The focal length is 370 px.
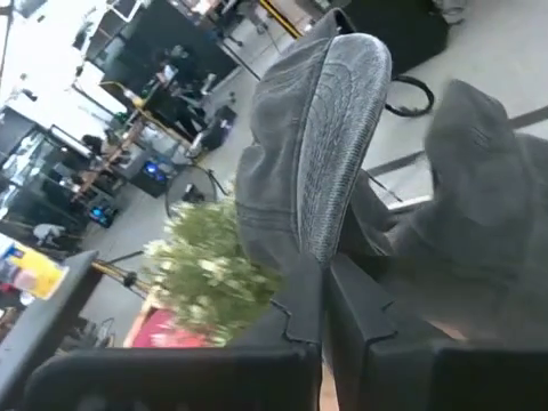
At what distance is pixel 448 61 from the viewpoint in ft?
6.777

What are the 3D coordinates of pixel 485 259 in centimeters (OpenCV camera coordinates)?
(8.8, 2.3, 15.0)

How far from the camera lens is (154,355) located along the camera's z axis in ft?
0.114

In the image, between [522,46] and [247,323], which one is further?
[522,46]

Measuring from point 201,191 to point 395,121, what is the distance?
1702 mm

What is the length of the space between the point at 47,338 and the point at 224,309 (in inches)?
34.62

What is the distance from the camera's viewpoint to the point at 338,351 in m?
0.082

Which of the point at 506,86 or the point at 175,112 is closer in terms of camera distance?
the point at 506,86

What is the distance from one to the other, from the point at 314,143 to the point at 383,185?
185.8 cm

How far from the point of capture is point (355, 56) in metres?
0.116

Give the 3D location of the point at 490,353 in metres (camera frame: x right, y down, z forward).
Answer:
(0.021, 0.014, 0.035)

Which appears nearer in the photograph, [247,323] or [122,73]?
[247,323]

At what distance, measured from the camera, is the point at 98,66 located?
4978 millimetres

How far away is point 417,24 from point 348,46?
2.246 m

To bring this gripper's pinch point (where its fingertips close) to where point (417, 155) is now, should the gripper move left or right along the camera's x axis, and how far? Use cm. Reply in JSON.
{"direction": "right", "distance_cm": 70.7}

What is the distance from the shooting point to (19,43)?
471.5 centimetres

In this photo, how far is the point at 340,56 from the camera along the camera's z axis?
12.1 cm

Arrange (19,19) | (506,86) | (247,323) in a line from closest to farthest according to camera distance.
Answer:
(247,323) → (506,86) → (19,19)

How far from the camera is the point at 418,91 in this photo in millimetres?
2081

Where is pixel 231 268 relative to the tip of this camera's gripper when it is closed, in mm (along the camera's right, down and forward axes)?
(-45, 27, 164)

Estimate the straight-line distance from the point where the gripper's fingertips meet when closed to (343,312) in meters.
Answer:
0.031

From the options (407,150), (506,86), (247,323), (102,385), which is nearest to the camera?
(102,385)

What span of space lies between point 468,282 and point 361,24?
2.235 m

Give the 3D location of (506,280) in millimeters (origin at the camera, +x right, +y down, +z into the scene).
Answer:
(97, 31, 150)

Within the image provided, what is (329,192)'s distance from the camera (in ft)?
0.362

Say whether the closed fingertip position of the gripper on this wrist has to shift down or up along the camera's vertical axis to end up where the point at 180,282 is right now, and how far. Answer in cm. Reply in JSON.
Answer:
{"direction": "down", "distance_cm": 4.1}

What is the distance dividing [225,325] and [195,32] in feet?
18.120
